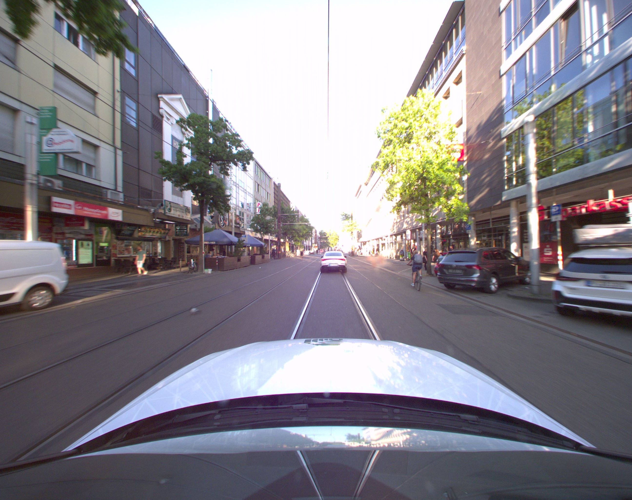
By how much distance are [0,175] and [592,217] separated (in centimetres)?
2763

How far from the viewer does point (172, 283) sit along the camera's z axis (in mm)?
11327

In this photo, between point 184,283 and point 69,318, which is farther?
point 184,283

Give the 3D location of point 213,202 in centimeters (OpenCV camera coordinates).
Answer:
(-840, -361, 1855)

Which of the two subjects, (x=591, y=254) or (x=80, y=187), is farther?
(x=80, y=187)

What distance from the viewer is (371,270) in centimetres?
1773

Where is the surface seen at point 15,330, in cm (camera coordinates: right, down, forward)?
(-613, 161, 475)

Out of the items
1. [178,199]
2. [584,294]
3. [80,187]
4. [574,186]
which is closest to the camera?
[584,294]

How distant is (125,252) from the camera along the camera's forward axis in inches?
601

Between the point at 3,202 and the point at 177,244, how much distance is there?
1382 cm

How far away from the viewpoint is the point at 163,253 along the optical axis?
19.3 metres

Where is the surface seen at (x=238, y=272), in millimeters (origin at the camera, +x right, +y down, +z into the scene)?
(-5819, 1658, 16723)

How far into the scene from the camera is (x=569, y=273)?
5.22m

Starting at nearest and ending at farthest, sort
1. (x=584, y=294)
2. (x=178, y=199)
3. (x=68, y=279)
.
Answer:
(x=584, y=294), (x=68, y=279), (x=178, y=199)

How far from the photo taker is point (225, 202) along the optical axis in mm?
17080

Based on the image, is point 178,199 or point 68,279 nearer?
point 68,279

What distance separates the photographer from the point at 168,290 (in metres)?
9.18

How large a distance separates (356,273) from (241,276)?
7.28 metres

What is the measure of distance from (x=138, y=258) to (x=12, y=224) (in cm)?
673

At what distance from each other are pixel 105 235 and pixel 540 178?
2484cm

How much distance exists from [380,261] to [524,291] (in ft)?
77.7

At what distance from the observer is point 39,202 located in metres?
8.26

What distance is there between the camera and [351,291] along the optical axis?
873 centimetres
